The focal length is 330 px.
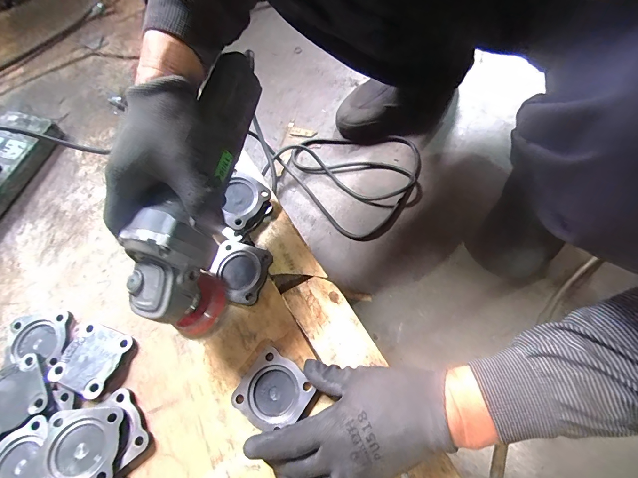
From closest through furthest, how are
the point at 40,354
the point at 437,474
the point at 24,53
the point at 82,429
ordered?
the point at 437,474, the point at 82,429, the point at 40,354, the point at 24,53

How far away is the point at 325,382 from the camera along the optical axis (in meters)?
0.313

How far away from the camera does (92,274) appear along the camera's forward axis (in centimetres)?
42.2

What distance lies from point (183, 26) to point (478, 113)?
53.3 cm

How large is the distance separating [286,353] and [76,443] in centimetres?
22.0

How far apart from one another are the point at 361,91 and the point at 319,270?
377 millimetres

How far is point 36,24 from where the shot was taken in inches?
23.01

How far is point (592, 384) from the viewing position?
233mm

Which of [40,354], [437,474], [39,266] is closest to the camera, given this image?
[437,474]

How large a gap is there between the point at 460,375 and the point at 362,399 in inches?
3.23

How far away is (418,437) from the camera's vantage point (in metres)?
0.261

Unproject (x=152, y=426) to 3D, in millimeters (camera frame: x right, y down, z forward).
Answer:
(-173, 195, 346)

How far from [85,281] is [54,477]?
208 mm

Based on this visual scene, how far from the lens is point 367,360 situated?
34.7 centimetres

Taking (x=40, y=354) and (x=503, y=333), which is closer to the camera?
(x=40, y=354)

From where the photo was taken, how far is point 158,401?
14.01 inches

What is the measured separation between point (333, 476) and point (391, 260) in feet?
1.015

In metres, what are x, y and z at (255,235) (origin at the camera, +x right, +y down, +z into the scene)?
(-0.081, -0.004, 0.423)

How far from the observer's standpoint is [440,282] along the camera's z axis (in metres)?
0.480

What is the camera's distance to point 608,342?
23.8cm

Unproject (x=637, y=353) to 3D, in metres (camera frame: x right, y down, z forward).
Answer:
(0.218, 0.078, 0.227)

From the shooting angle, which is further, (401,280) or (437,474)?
(401,280)

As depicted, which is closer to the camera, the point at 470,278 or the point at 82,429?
the point at 82,429
